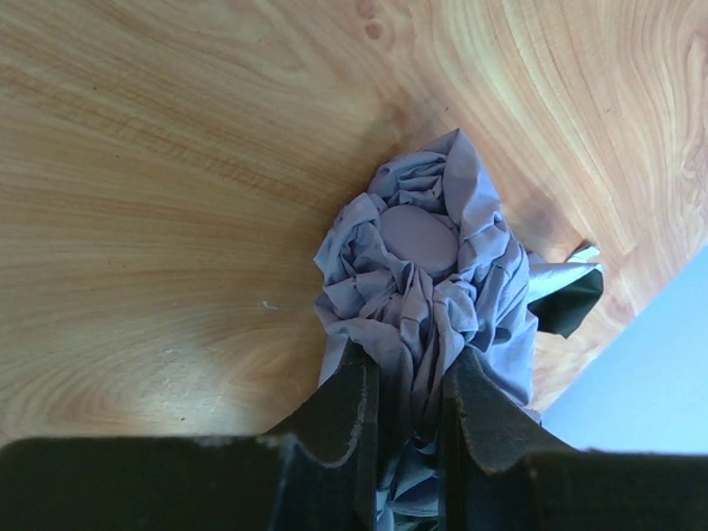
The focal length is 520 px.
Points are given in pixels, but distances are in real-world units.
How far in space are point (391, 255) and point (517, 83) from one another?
63mm

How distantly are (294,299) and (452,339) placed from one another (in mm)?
52

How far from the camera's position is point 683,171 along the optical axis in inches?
12.28

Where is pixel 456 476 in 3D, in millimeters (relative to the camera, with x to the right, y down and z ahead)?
(14, 29, 69)

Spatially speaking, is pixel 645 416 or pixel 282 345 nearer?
pixel 282 345

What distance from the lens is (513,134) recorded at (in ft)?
0.52

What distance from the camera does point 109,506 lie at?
0.110 feet

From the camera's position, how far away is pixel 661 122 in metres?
0.23

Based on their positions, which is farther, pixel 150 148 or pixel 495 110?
pixel 495 110

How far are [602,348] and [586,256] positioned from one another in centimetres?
42.8

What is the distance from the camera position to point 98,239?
0.322 feet

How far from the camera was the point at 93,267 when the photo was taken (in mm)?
101

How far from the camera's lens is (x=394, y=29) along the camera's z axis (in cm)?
10.4

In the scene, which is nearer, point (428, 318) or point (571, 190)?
point (428, 318)

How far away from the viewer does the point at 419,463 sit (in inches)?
4.35

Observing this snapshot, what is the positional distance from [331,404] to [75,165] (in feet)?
0.18

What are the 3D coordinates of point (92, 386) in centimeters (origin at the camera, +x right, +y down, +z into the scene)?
(-5.8, 2.8, 12.3)

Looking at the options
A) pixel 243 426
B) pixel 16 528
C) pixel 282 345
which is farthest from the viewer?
pixel 243 426

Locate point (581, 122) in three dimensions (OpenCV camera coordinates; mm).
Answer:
(83, -52, 180)

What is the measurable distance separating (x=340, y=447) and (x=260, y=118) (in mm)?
63

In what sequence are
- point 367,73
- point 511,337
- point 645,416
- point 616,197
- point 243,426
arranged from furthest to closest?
point 645,416, point 616,197, point 243,426, point 511,337, point 367,73

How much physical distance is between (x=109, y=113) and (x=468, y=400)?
0.07 m

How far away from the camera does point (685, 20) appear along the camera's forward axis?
175 mm
